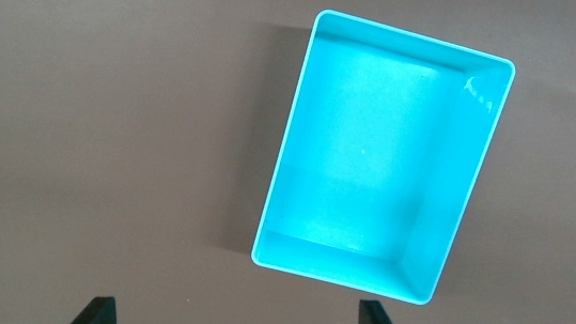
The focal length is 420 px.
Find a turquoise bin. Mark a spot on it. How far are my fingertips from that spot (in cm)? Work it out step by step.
Where the fingertips would meet: at (241, 309), depth ≈ 16.4 cm
Turquoise bin: at (398, 108), depth ≈ 58.2 cm
Forward = object depth − fingertip depth = 58.2 − 16.4 = 41.8 cm
Right of the fingertips ≈ 19.3 cm
Down from the fingertips ≈ -13.1 cm
Total distance = √(forward² + right² + down²) = √(41.8² + 19.3² + (-13.1)²) = 47.9 cm
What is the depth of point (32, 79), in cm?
58.2
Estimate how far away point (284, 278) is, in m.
0.64
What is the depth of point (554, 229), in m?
0.62
